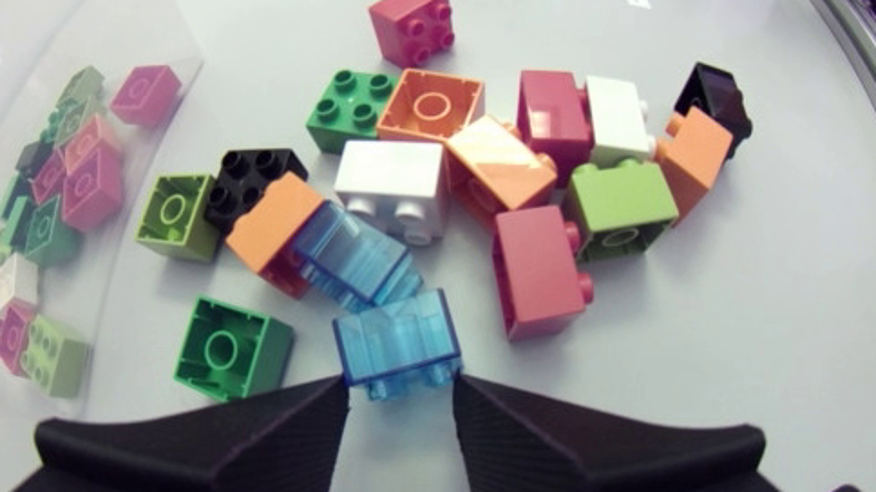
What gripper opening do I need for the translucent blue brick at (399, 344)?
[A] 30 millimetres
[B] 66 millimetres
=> [A]
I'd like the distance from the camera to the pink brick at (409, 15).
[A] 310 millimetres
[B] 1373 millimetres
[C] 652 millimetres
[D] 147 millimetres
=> [D]
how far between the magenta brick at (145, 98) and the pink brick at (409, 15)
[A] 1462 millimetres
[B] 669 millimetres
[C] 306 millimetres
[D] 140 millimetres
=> [D]
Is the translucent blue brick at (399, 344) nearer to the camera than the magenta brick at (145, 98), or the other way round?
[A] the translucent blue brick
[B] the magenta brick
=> [A]
